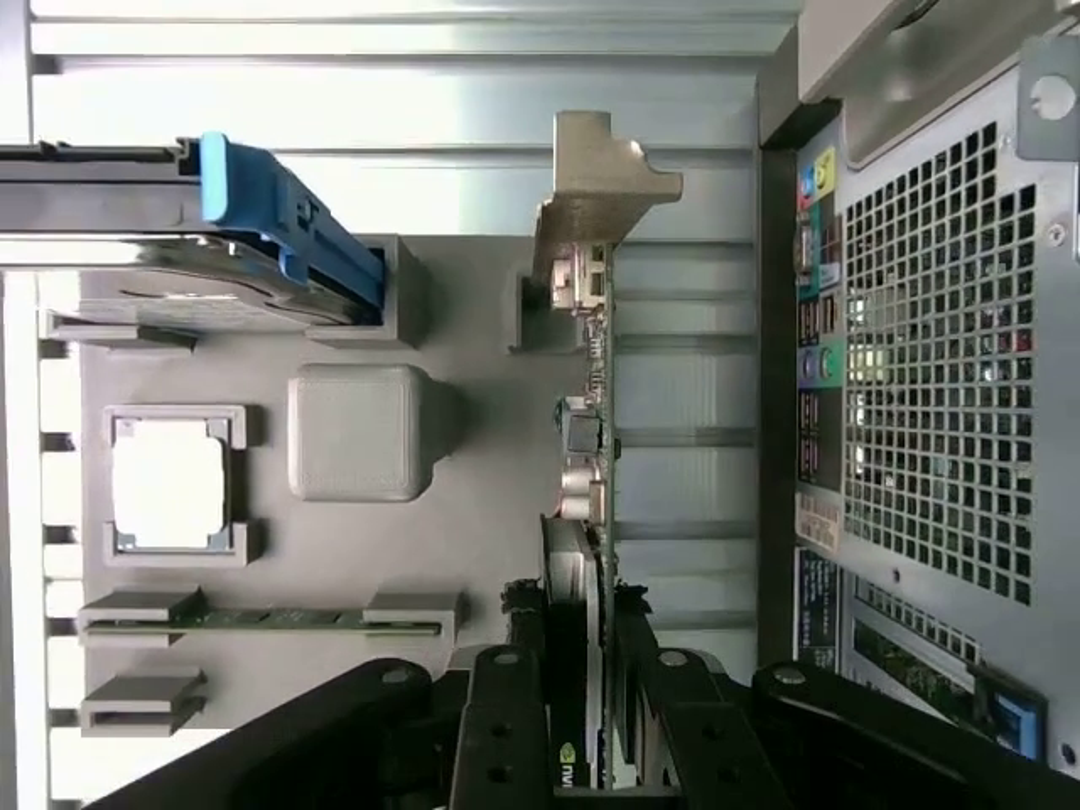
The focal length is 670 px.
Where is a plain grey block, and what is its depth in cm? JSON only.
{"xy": [358, 434], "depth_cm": 13.9}
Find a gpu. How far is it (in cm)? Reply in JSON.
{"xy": [581, 441], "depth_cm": 14.9}
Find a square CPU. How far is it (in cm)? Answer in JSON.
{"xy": [171, 480], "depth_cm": 26.3}
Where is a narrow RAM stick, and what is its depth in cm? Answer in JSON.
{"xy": [253, 620], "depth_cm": 26.5}
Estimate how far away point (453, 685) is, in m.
0.105
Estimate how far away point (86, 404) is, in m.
0.276
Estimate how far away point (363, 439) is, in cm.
13.9
